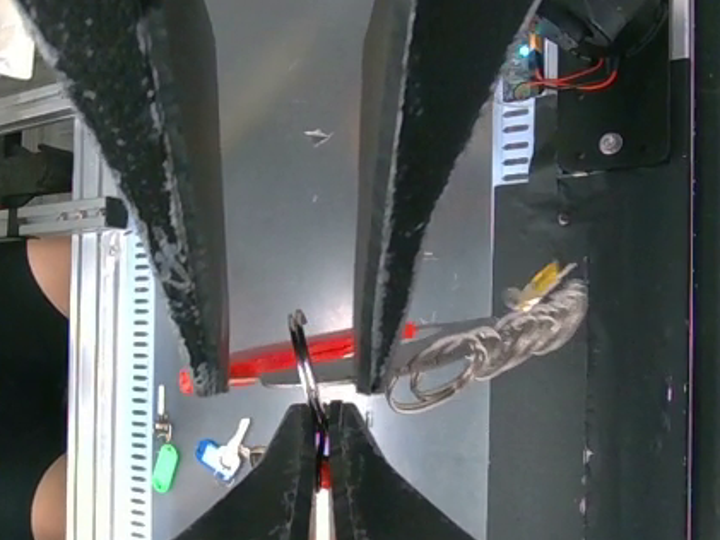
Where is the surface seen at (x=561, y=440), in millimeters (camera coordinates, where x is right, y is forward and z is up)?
(134, 490, -114)

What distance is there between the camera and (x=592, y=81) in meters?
0.492

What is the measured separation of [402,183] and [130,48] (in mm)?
38

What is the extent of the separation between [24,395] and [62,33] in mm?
979

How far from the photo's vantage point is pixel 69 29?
0.084 m

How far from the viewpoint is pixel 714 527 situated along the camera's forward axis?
1.453ft

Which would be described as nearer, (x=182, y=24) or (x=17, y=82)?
(x=182, y=24)

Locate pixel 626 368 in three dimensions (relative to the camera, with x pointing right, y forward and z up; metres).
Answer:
(0.170, 0.474, -0.063)

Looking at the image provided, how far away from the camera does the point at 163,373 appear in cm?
67.9

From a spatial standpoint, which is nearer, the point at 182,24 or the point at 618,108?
the point at 182,24

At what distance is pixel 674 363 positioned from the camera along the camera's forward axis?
459mm

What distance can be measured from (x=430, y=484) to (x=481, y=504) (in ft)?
0.135

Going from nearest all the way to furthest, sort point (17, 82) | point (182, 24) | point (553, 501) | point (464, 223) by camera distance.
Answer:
point (182, 24) → point (553, 501) → point (464, 223) → point (17, 82)

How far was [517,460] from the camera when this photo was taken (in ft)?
1.653

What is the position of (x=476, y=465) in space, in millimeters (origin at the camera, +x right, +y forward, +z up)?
(82, 518, -139)

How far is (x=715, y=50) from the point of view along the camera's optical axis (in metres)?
0.466

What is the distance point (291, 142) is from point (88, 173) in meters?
0.256

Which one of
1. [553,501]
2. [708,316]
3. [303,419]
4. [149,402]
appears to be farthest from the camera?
[149,402]

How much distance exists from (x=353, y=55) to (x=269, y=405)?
293mm

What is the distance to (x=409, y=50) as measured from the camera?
89 millimetres

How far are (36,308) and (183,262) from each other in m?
0.901

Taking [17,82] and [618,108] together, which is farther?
[17,82]

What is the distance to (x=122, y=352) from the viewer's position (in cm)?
70.9
